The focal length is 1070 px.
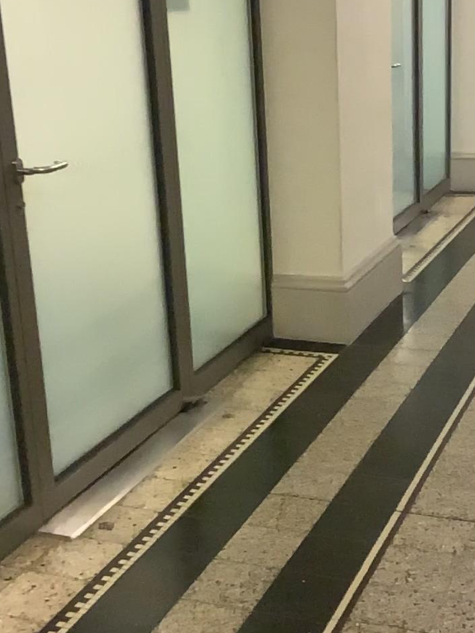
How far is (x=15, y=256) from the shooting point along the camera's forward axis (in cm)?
300

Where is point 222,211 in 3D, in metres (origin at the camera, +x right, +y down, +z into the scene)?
(-0.06, -0.43, 4.42)

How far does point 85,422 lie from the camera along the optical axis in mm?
3481

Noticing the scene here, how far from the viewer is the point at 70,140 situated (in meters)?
3.27

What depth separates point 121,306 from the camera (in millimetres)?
3632

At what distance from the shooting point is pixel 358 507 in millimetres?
3192

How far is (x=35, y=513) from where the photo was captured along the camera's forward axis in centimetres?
322

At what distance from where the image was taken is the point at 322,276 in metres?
4.60

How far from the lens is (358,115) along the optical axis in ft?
14.8

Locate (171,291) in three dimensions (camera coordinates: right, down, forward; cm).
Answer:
(-24, -9, 391)

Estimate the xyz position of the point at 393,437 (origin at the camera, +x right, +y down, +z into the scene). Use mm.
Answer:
(532, 414, 3654)

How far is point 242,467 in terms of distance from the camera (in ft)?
11.6
